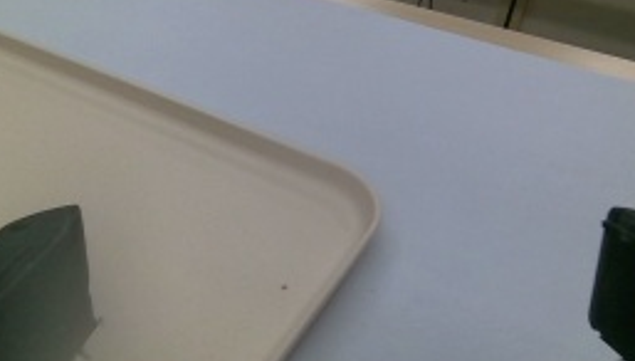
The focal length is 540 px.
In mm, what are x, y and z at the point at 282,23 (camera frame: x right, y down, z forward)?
(-27, -123, 422)

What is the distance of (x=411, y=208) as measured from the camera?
10.03 inches

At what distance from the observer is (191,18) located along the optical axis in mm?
417

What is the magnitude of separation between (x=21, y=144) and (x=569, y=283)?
26.4cm

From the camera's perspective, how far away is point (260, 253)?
220 mm

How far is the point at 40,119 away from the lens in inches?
11.13

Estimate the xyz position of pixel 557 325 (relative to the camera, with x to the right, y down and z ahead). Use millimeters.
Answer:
(91, 55, 207)

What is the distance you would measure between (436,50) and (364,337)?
0.270 meters

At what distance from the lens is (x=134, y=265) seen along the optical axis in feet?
0.683

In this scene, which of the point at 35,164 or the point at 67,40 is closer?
the point at 35,164

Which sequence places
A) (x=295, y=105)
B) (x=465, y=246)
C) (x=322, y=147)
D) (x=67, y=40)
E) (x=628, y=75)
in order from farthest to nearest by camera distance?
(x=628, y=75) → (x=67, y=40) → (x=295, y=105) → (x=322, y=147) → (x=465, y=246)

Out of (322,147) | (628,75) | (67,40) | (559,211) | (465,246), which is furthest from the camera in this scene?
(628,75)

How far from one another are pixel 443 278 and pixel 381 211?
45 millimetres

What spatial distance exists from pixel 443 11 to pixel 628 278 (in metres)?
1.480

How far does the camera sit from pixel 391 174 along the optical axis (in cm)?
27.6

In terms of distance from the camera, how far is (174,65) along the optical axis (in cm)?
35.1

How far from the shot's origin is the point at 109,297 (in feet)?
0.639

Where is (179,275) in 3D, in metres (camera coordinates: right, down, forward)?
(-0.054, 0.037, 0.206)

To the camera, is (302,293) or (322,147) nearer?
(302,293)

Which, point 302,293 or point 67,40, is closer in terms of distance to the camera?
point 302,293

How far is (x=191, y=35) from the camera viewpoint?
38.9cm

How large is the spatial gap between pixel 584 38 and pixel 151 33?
1.262 m

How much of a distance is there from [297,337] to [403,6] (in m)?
0.429
